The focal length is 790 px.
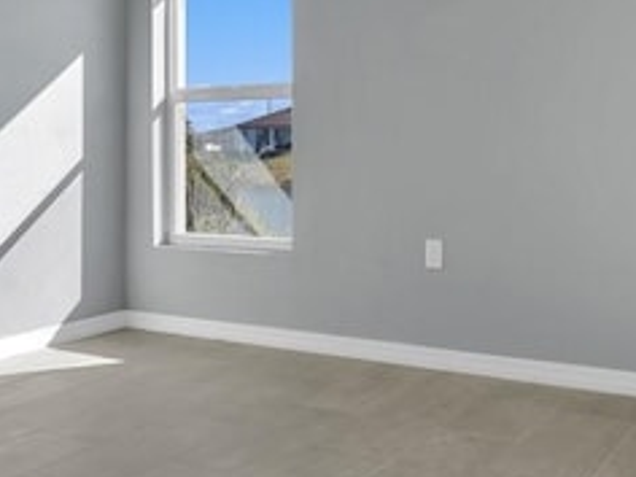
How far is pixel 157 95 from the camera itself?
4.46 meters

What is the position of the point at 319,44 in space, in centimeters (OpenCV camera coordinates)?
(2, -93, 374)

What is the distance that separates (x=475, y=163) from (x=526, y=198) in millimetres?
279

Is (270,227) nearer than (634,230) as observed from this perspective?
No

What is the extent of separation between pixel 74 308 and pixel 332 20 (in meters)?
2.01

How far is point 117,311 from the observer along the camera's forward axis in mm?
4621

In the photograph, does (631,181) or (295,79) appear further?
(295,79)

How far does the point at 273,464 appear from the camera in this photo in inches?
102

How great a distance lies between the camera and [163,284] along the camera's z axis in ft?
14.7

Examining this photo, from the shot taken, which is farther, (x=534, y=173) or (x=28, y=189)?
(x=28, y=189)

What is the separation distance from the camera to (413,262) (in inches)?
140

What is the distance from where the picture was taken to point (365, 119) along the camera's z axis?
363cm

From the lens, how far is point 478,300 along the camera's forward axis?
337 centimetres

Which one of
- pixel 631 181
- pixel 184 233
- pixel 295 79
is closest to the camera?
pixel 631 181

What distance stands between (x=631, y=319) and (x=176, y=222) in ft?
8.43

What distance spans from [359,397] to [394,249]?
0.72 metres

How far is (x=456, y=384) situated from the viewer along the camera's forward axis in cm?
329

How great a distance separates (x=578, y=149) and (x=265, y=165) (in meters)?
1.71

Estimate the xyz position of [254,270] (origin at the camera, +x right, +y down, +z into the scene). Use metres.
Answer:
(-0.28, 0.14, 4.08)

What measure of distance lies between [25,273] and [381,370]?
5.96ft

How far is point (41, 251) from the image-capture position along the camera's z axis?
423 centimetres

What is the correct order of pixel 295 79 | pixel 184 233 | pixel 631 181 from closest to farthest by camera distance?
pixel 631 181 < pixel 295 79 < pixel 184 233

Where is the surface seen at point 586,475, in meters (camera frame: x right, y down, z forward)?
(0.80, 0.70, 2.33)
